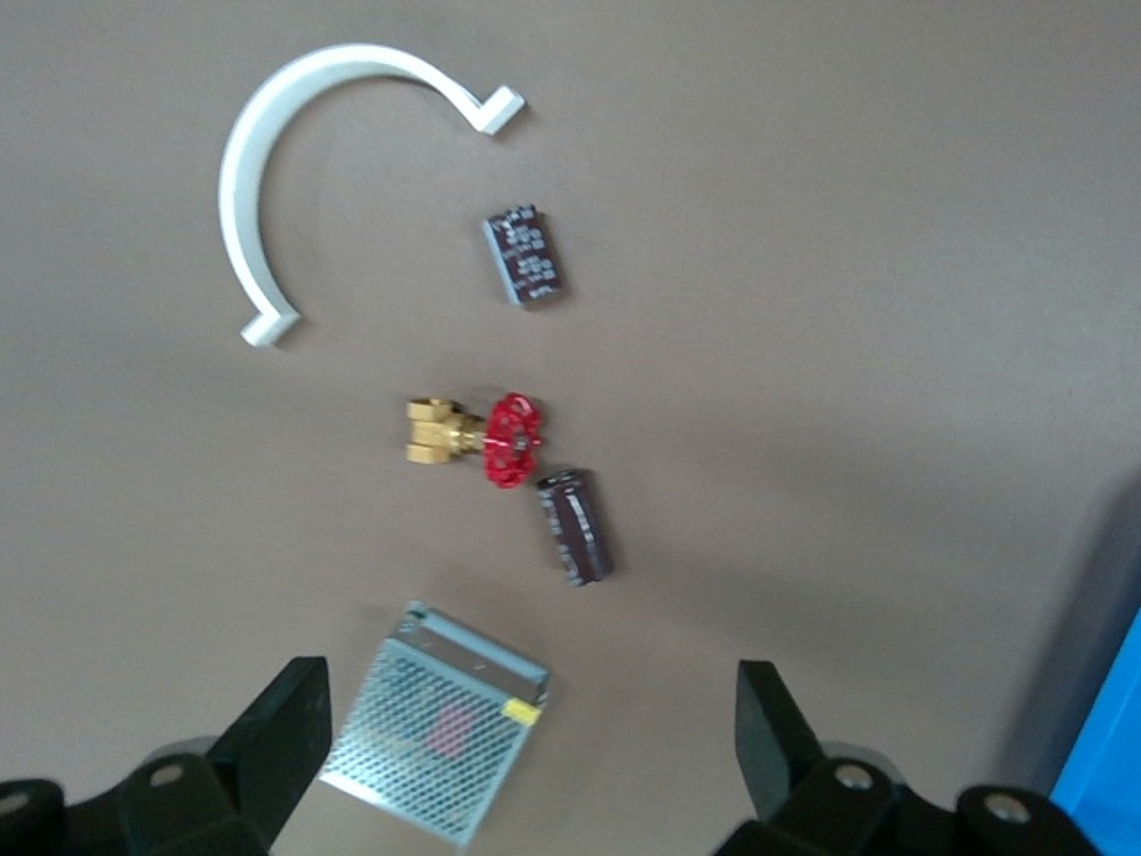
depth from camera for the dark brown cylindrical electrolytic capacitor at [564, 491]
Give it in millimeters. No need to be exact. -> 387 mm
Figure out the length of the dark brown cylindrical electrolytic capacitor at [564, 491]. Give it in millimeters. No need to be exact. -> 64 mm
Check whether the dark brown cylindrical electrolytic capacitor at [564, 491] measures more than 40 mm from side to side. -> no
what depth is the white curved clip at [323, 70] at
Give it in millimeters. No need to be exact. -> 358 mm
